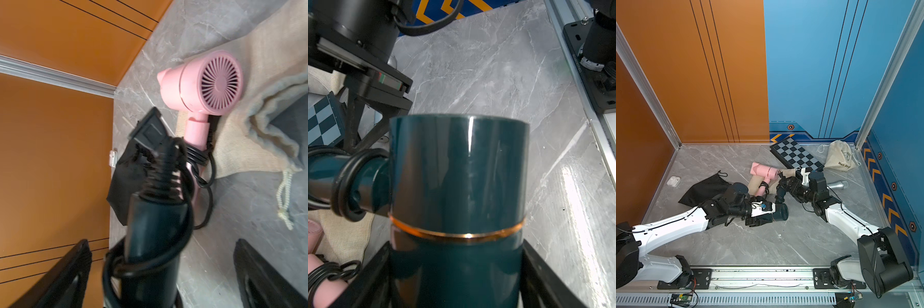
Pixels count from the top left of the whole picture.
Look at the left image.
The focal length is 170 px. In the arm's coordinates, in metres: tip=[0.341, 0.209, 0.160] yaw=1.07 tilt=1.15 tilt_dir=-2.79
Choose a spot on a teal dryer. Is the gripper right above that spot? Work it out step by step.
Teal dryer: pixel (154, 269)
Spot straight below the gripper: (163, 248)
Gap right in the picture ≈ 0.006 m (measured parallel to the ground, though from here the point appears left of the landing spot)
Gap up in the picture ≈ -0.006 m
Picture right, in the arm's axes = (cos(yaw), sin(yaw)) = (cos(1.07), sin(1.07)) = (0.480, 0.877)
Picture up, in the arm's axes = (-sin(yaw), cos(yaw)) = (-0.877, 0.480)
Move = gap right · picture right + gap up · picture up = 0.006 · (0.480, 0.877) + (-0.006) · (-0.877, 0.480) = (0.008, 0.002) m
Target = tip + move = (0.341, 0.209) + (0.008, 0.002) = (0.349, 0.211) m
Length of the move = √(0.008² + 0.002²) = 0.008 m
Lined up (within 0.02 m)? 0.008 < 0.02, so yes
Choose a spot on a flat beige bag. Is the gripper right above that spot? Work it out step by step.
Flat beige bag: pixel (267, 106)
Spot straight below the gripper: (163, 248)
Gap right in the picture ≈ 0.019 m
Gap up in the picture ≈ 0.091 m
Picture right, in the arm's axes = (cos(yaw), sin(yaw)) = (cos(1.07), sin(1.07)) = (0.480, 0.877)
Picture up, in the arm's axes = (-sin(yaw), cos(yaw)) = (-0.877, 0.480)
Move = gap right · picture right + gap up · picture up = 0.019 · (0.480, 0.877) + 0.091 · (-0.877, 0.480) = (-0.071, 0.060) m
Target = tip + move = (0.341, 0.209) + (-0.071, 0.060) = (0.270, 0.269) m
Length of the move = √((-0.071)² + 0.060²) = 0.093 m
Lined up (within 0.02 m)? 0.093 ≥ 0.02, so no
